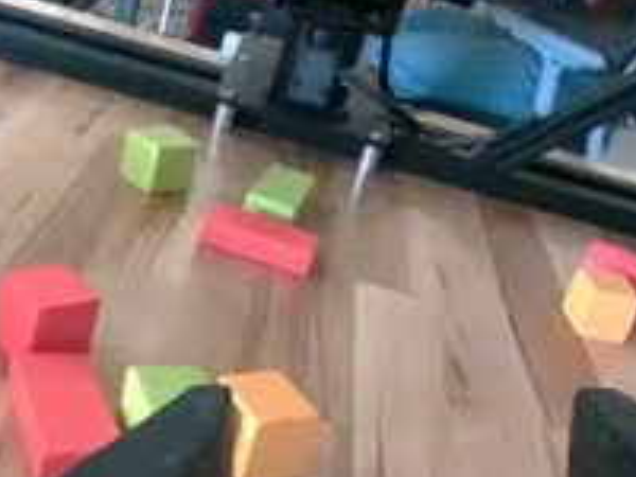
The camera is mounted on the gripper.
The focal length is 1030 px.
Q1. Which sits closer to the camera, point x=462, y=472 or point x=23, y=186, in this frame?
(A) point x=23, y=186
(B) point x=462, y=472
A1. B

Q2. Which sits closer to the camera, point x=55, y=189 or point x=144, y=290, in this frame?
(A) point x=144, y=290
(B) point x=55, y=189
A2. A

Q3. Estimate depth: point x=335, y=332.
(A) 50.0 cm
(B) 23.1 cm
(C) 10.7 cm
A3. A

Q4. How far from the camera would you say point x=36, y=217 is?
(A) 108.8 cm
(B) 226.5 cm
(C) 52.2 cm
A4. C

